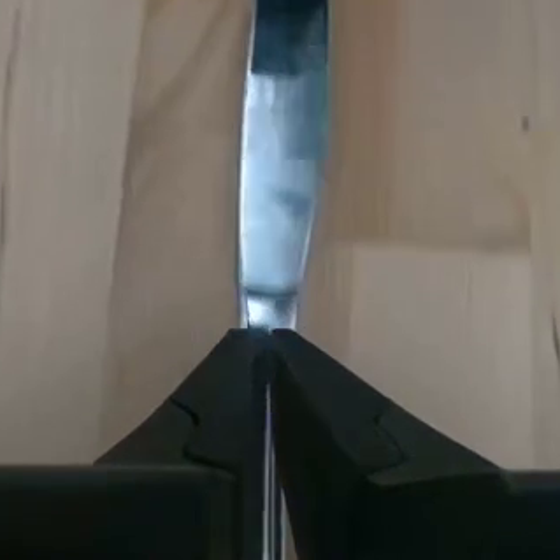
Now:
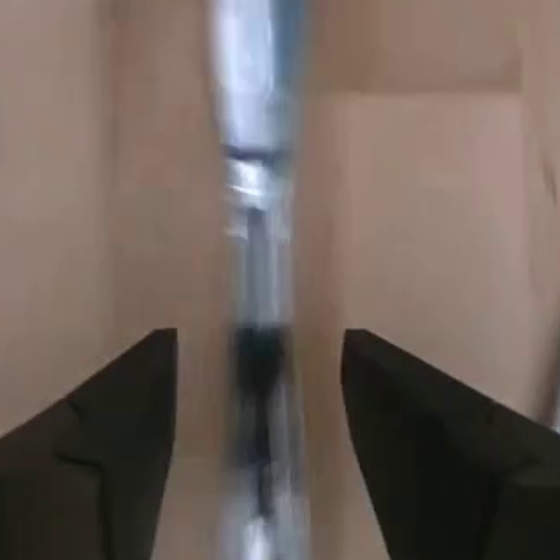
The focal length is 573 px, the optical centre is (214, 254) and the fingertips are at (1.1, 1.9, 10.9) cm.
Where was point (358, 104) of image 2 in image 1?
[368, 253]
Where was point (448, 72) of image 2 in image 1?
[458, 229]
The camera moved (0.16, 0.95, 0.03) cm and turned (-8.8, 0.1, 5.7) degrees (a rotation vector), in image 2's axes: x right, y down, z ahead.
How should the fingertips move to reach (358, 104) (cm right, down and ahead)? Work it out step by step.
In image 1: (368, 253)
Lens distortion: small
Without the rotation = (368, 253) rotated by (8.8, -0.1, -5.7) degrees = (364, 149)
Disparity in y = 149 - 104 = 45 px
Pixels from centre = 149 - 254 = -105 px
Depth = (focal length * move down - pixels from centre * move ahead) / disparity = (573 * 0.95 - (-105) * 0.03) / 45 = (544.35 - (-3.15)) / 45 = 547.5 / 45 = 12.2 cm
Right of the camera = (x - centre x) * depth / focal length = (358 - 214) * 12.2 / 573 = 3.1 cm
Down from the camera = (y - centre y) * depth / focal length = (104 - 254) * 12.2 / 573 = -3.2 cm
From the fingertips = (right, down, depth) - fingertips = (3.1, -3.2, 12.2) - (1.1, 1.9, 10.9) = (2.0, -5.1, 1.3) cm
Between the fingers? no
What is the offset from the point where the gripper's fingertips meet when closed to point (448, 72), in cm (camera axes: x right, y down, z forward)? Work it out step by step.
In image 1: (458, 229)
Lens distortion: small
Without the rotation = (458, 229) rotated by (8.8, -0.1, -5.7) degrees = (454, 115)
Disparity in y = 115 - 72 = 43 px
Pixels from centre = 115 - 254 = -139 px
Depth = (focal length * move down - pixels from centre * move ahead) / disparity = (573 * 0.95 - (-139) * 0.03) / 43 = (544.35 - (-4.17)) / 43 = 548.52 / 43 = 12.8 cm
Right of the camera = (x - centre x) * depth / focal length = (448 - 214) * 12.8 / 573 = 5.2 cm
Down from the camera = (y - centre y) * depth / focal length = (72 - 254) * 12.8 / 573 = -4.1 cm
From the fingertips = (right, down, depth) - fingertips = (5.2, -4.1, 12.8) - (1.1, 1.9, 10.9) = (4.1, -6.0, 1.9) cm
Between the fingers? no
